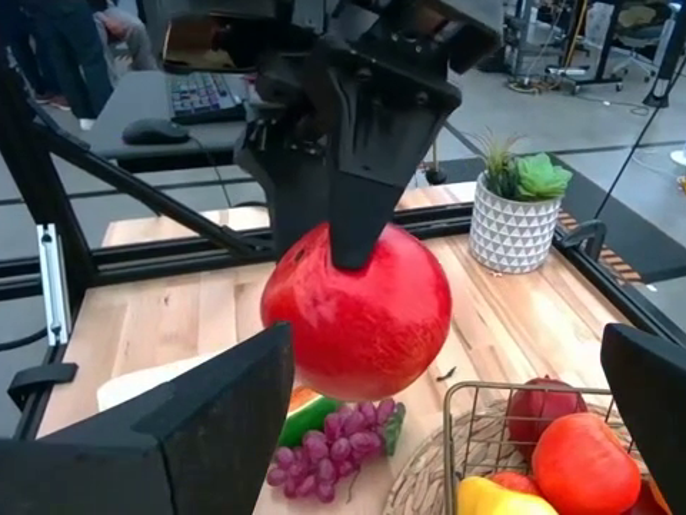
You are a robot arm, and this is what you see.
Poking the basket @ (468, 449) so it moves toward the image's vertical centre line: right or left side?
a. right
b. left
a
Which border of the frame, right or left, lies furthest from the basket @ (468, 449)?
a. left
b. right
a
